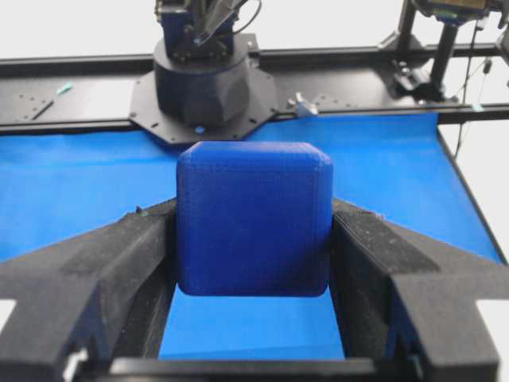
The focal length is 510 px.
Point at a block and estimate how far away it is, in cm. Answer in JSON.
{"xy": [253, 219], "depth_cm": 13.8}
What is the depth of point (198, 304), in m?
0.504
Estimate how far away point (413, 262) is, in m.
0.098
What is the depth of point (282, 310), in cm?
50.3
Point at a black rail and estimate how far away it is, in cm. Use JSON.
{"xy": [72, 72], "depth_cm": 76.6}
